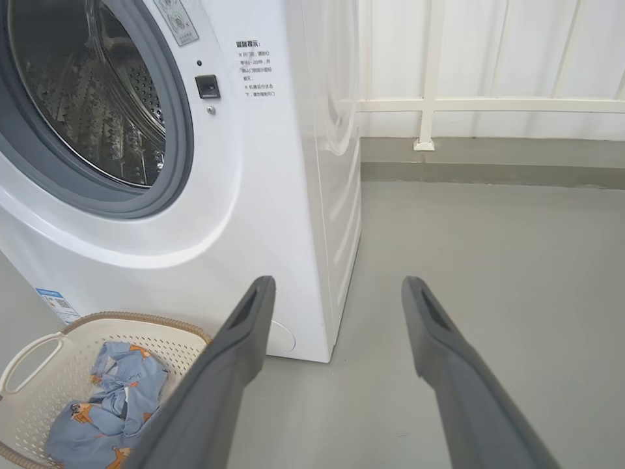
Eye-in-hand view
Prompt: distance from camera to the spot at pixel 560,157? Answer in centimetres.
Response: Approximately 100.1 centimetres.

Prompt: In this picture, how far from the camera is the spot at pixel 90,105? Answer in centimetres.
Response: Approximately 63.2 centimetres.

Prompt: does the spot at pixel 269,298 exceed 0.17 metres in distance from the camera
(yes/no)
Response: No.

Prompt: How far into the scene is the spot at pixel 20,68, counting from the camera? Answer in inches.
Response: Approximately 17.7 inches.

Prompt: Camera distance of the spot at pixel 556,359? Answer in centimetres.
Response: Approximately 52.1 centimetres.

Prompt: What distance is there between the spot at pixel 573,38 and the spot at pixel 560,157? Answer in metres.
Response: Approximately 0.351 metres.

